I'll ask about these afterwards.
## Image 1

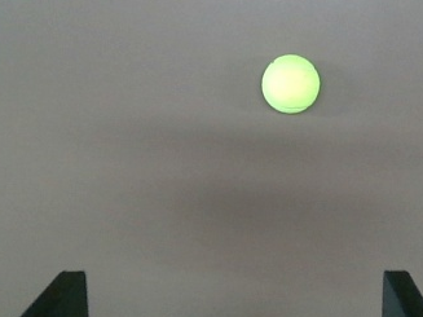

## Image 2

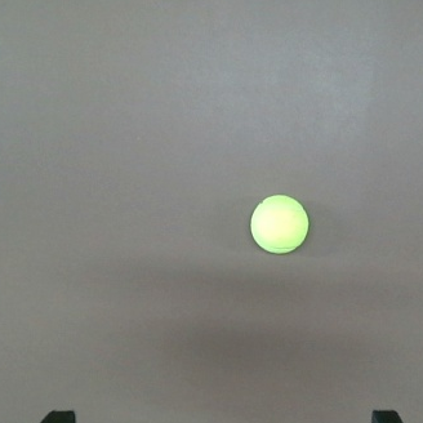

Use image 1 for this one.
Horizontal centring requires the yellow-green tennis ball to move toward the left.
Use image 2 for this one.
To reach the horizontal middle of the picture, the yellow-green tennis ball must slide left.
